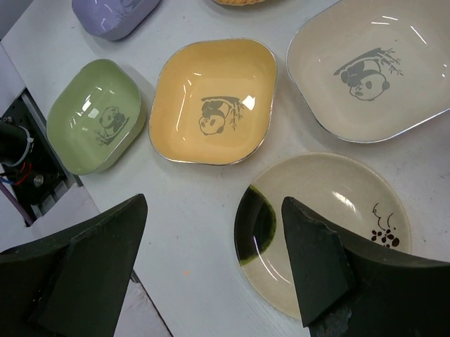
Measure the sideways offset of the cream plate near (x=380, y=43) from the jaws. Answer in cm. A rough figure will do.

Maybe 16 cm to the right.

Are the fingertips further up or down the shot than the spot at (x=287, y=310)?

The fingertips are further up in the shot.

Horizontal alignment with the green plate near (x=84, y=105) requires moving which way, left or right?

Left, that's it.

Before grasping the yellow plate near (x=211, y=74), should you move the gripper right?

No.

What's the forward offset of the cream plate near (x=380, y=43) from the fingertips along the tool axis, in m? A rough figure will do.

0.19 m forward.

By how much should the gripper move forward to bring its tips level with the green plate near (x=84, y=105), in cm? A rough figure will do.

Around 25 cm forward.

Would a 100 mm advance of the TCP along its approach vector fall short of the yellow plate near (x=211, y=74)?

Yes.

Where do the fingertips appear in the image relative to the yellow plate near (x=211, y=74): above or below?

In the image, the fingertips are below the yellow plate near (x=211, y=74).

